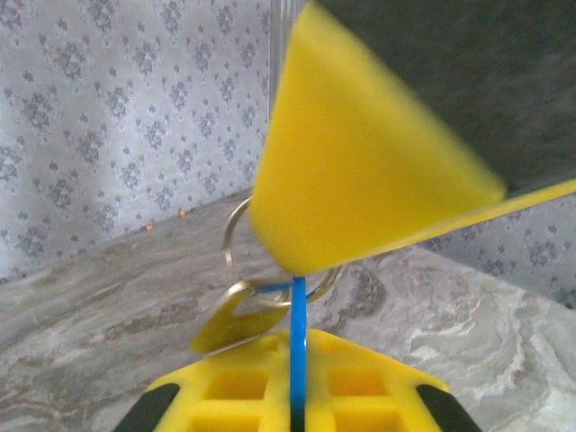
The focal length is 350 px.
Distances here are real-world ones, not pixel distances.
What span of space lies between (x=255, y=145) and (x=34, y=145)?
449 millimetres

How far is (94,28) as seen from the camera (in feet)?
1.714

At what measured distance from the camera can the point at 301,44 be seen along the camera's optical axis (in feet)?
0.143

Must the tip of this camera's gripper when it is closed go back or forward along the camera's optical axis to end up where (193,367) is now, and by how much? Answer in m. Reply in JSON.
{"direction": "back", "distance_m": 0.023}

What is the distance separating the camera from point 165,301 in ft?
1.617

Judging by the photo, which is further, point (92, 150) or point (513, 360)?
point (92, 150)

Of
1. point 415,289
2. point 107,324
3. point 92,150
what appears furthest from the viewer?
point 92,150

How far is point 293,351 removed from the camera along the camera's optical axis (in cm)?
6.5

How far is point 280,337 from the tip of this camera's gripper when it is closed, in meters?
0.012

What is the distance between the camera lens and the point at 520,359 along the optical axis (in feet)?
1.401

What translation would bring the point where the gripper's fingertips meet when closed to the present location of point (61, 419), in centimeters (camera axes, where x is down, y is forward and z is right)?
(16.3, 24.8, -22.7)

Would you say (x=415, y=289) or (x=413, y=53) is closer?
(x=413, y=53)

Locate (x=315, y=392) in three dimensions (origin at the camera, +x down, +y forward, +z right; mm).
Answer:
(30, 61, 4)

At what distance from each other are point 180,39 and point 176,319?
484 millimetres

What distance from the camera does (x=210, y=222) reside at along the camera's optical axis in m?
0.699

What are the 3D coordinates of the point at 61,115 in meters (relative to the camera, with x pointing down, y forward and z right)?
(-0.152, 0.527, -0.348)

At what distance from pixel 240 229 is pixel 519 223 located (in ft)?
1.620

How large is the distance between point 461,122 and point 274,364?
5.6 centimetres

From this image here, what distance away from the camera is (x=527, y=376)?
40.6cm

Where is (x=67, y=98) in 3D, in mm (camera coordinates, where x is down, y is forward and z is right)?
(-178, 525, -339)

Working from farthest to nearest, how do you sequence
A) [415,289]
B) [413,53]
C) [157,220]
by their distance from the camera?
[157,220] → [415,289] → [413,53]

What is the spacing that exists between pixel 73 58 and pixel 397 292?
1.948ft

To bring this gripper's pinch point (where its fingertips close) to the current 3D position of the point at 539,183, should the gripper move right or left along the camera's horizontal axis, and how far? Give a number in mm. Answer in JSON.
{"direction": "right", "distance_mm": 24}

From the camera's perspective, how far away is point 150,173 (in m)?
0.668

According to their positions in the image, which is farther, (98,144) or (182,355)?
(98,144)

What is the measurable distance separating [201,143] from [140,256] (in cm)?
26.9

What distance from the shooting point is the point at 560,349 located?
0.444 m
